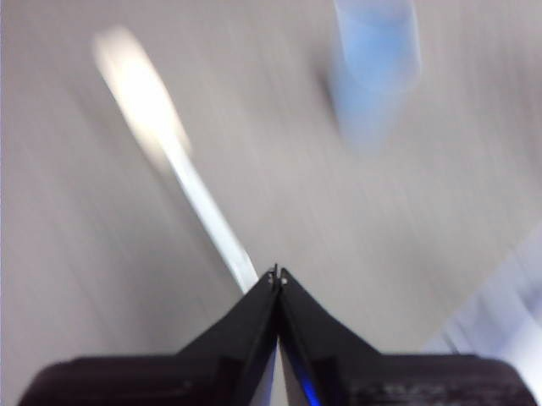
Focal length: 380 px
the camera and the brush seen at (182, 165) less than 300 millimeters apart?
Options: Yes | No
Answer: No
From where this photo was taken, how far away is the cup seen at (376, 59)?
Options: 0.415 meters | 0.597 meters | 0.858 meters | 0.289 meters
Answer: 0.415 meters
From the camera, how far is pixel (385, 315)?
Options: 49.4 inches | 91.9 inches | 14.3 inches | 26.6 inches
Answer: 14.3 inches
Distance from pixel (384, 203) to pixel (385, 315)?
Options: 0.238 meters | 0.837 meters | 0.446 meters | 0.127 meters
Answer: 0.127 meters
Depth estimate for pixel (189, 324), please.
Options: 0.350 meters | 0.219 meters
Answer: 0.350 meters
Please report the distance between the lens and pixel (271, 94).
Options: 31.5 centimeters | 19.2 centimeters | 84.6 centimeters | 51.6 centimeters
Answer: 51.6 centimeters
